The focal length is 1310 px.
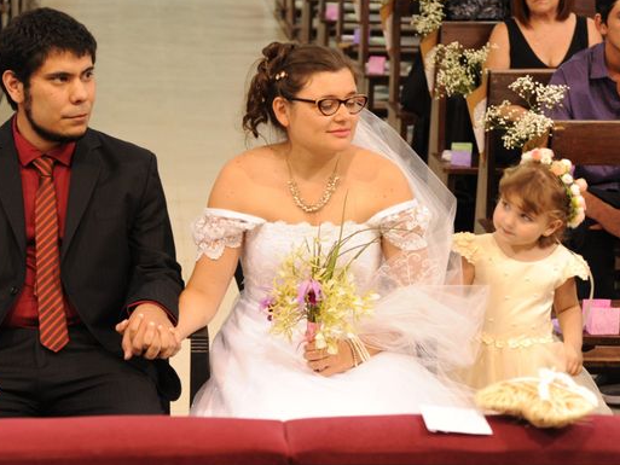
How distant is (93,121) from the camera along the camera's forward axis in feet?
28.4

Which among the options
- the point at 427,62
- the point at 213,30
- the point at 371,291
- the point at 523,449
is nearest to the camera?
the point at 523,449

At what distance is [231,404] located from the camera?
129 inches

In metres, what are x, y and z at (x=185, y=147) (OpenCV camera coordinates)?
(-0.77, -0.52, 8.11)

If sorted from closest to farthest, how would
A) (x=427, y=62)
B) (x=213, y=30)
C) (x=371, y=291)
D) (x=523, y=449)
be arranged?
(x=523, y=449)
(x=371, y=291)
(x=427, y=62)
(x=213, y=30)

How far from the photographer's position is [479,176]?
5527 mm

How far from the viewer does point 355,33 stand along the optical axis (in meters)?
9.11

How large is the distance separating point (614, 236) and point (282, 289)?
2.14 metres

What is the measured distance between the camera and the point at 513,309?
370 centimetres

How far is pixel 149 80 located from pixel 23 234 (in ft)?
22.0

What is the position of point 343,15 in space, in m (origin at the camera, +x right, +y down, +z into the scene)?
(0.26, -1.66, 10.02)

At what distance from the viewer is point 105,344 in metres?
3.39

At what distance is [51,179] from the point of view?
342 cm

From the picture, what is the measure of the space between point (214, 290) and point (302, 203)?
1.10ft

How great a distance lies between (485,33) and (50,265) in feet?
11.1

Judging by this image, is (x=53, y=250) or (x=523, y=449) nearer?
(x=523, y=449)

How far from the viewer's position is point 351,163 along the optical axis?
11.9ft

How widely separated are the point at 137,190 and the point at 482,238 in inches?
38.9

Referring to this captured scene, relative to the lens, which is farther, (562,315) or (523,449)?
(562,315)

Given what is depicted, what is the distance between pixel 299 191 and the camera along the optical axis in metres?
3.57

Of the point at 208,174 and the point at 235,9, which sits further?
the point at 235,9

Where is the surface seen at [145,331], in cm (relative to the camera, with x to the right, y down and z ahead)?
(-40, 24, 322)

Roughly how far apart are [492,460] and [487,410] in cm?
15
